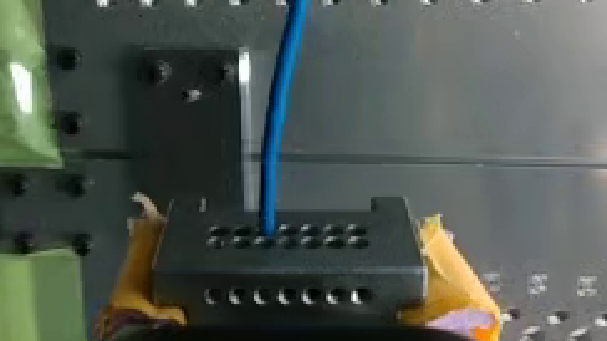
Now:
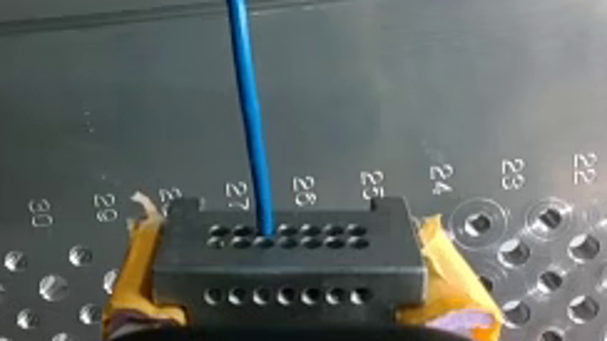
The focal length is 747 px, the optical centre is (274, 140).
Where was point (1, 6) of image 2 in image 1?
[358, 145]
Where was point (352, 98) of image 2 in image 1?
[581, 228]
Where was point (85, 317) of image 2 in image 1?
out of view
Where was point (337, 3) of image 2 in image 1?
[580, 168]
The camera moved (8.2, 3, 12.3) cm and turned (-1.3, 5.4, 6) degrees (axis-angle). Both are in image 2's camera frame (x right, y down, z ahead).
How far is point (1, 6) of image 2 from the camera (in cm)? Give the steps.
In image 1: (358, 145)
Lens distortion: small
With the camera's turn undone = (358, 145) rotated by (1.3, -5.4, -6) degrees = (287, 123)
Shift in x = 287 - 1 = 286 px
Pixels from centre = 287 - 274 = 13 px
Depth = (focal length · move right - pixels from centre · move ahead) / shift = (747 · 8.2 - 13 · 12.3) / 286 = (6125.4 - 159.9) / 286 = 5965.5 / 286 = 20.9 cm
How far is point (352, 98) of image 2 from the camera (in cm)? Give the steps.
In image 1: (581, 228)
Lens distortion: small
With the camera's turn undone = (581, 228) rotated by (1.3, -5.4, -6) degrees = (507, 180)
Shift in x = 507 - 352 = 155 px
Pixels from centre = 507 - 274 = 233 px
Depth = (focal length · move right - pixels from centre · move ahead) / shift = (747 · 8.2 - 233 · 12.3) / 155 = (6125.4 - 2865.9) / 155 = 3259.5 / 155 = 21.0 cm
